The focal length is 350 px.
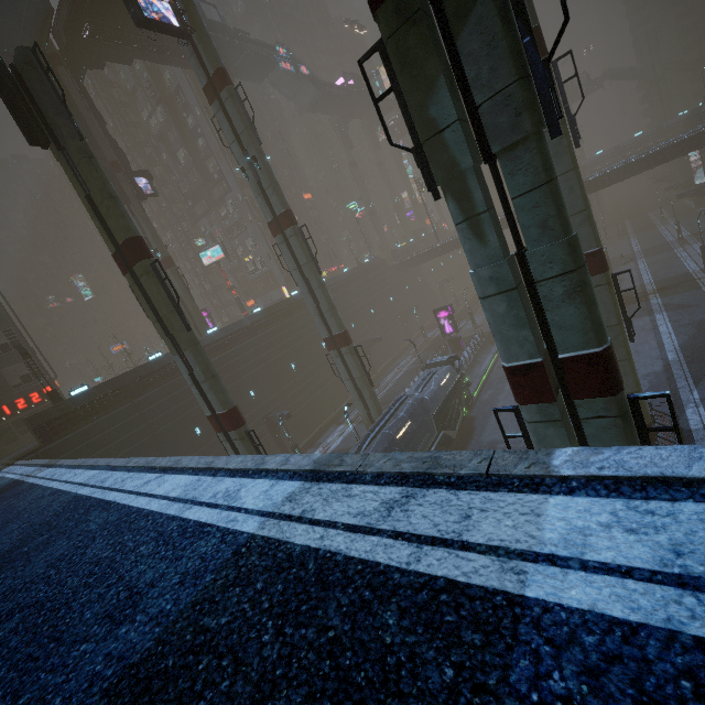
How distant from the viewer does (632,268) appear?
42719 millimetres

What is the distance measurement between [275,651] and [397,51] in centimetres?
927

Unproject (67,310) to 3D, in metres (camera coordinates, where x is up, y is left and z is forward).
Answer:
(8.64, 58.01, 71.81)

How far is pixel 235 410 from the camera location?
1777cm

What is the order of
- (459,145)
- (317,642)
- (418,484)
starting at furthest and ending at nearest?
(459,145) → (418,484) → (317,642)

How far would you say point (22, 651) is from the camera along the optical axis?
300cm

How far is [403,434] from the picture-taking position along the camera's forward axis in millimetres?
21172

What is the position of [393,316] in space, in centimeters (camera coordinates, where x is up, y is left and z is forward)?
(561, -647, 5525)

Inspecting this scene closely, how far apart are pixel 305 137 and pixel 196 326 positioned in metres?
51.5

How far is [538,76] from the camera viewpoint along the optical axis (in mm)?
6297

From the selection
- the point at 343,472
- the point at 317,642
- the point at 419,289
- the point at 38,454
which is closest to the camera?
the point at 317,642

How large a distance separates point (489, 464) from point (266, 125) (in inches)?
2675

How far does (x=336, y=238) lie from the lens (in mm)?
72125

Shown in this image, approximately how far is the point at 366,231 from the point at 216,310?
33.6 m

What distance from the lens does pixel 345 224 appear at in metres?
71.4

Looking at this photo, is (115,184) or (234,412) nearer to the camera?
(234,412)

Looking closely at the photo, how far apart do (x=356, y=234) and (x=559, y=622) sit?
73.8 metres

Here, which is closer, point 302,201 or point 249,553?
point 249,553

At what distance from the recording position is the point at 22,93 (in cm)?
1509

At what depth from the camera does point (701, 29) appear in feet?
227

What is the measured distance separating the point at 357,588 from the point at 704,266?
46.1 meters

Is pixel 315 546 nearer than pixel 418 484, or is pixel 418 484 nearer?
pixel 315 546

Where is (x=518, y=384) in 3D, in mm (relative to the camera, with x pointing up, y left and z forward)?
(-789, -4027, 8562)
